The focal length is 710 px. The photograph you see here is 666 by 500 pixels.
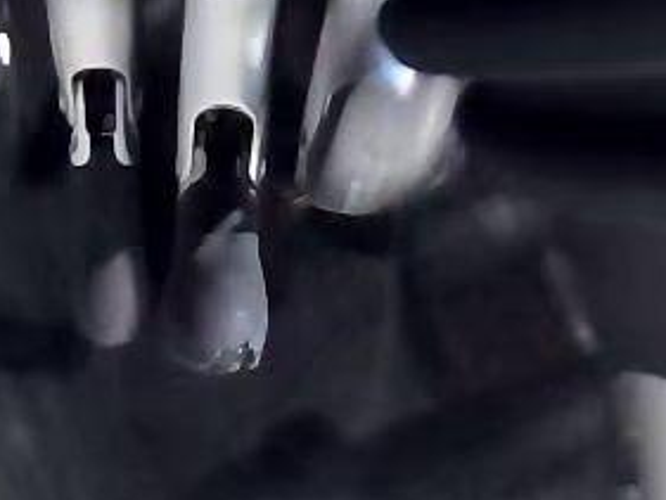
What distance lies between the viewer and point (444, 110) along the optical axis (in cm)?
12.8

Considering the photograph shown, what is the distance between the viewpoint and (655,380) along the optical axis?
87 mm

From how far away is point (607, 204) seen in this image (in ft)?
0.243

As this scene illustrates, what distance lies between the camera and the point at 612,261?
0.080 meters

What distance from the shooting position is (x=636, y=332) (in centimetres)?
8.5

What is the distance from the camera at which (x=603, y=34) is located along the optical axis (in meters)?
0.061

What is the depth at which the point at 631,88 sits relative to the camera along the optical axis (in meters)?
0.068

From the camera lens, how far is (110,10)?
118 millimetres

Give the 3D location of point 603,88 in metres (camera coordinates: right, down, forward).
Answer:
(0.025, -0.015, 0.069)

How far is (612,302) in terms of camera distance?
85 mm

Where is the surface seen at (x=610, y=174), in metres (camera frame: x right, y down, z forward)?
(0.026, -0.007, 0.072)
